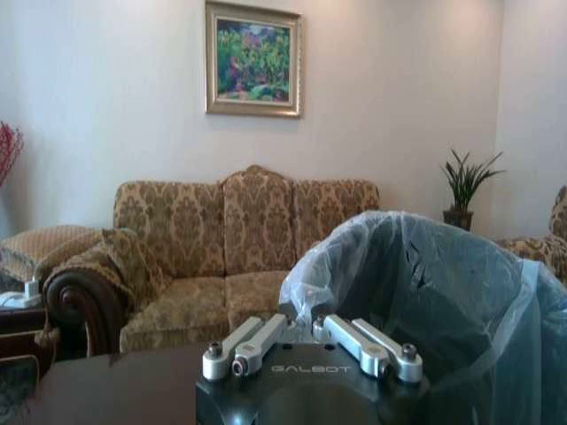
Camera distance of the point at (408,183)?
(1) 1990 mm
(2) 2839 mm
(2) 2839 mm
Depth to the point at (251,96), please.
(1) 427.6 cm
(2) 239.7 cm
(2) 239.7 cm
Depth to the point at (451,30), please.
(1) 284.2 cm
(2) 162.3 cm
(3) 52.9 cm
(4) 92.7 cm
(1) 284.2 cm
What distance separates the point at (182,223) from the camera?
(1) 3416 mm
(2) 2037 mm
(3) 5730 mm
(2) 2037 mm
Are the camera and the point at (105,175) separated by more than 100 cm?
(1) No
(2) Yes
(2) Yes
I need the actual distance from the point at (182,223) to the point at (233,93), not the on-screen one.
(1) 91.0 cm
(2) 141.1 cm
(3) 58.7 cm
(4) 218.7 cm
(1) 91.0 cm
